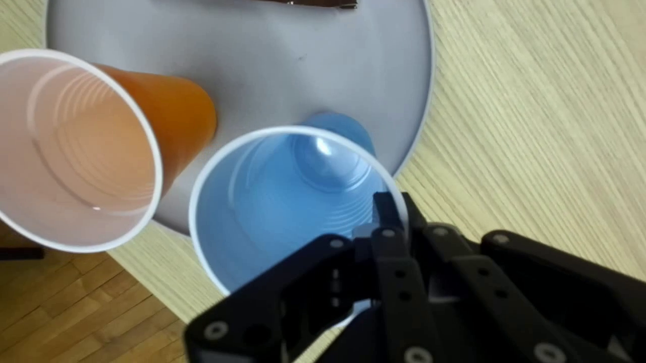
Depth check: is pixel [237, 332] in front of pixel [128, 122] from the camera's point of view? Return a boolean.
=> true
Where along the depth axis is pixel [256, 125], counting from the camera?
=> around 10.8 in
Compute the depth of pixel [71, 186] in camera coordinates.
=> around 7.7 in
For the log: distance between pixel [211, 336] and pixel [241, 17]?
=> around 9.0 in
